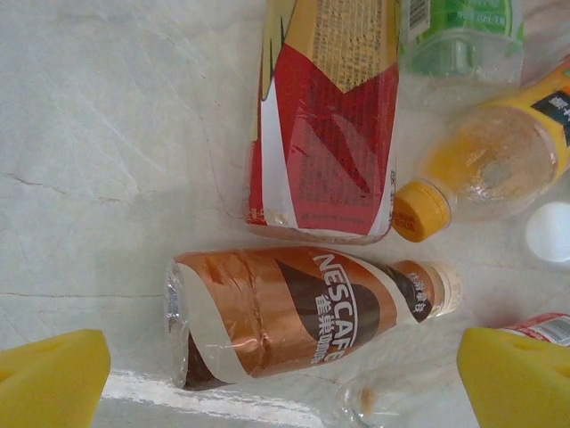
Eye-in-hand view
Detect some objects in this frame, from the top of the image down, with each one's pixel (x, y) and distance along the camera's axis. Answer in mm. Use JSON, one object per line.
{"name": "clear plastic bottle", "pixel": [454, 54], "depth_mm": 177}
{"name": "orange juice bottle", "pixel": [505, 153], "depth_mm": 191}
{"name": "red white package", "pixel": [321, 167], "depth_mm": 140}
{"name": "white round cap", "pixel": [548, 230], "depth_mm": 208}
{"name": "brown Nescafe bottle", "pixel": [238, 316], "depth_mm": 133}
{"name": "red white package", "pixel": [555, 327], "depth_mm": 215}
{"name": "clear plastic bottle", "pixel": [387, 397], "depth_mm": 224}

